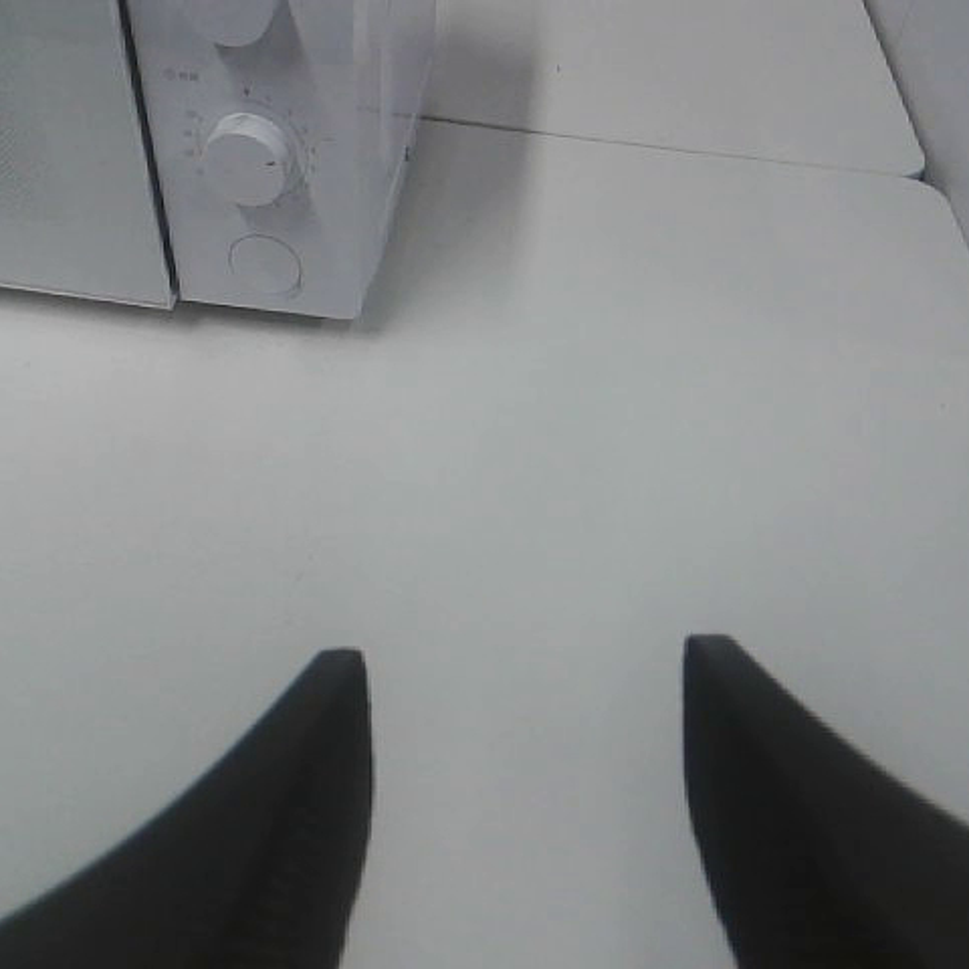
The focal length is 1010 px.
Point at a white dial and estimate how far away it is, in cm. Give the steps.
Position in the image: (247, 150)
Opposite edges: (204, 160), (295, 160)
Span in the image = 295 - 204 = 91 px
True span ≈ 3.8 cm
Distance from the camera = focal length · true span / span in the image = 1010 · 3.8 / 91 = 42.2 cm
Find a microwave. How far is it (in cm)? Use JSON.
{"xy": [148, 152], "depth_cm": 46.0}
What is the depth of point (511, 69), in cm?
73.7
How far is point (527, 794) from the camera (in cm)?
36.8
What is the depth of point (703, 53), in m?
0.784
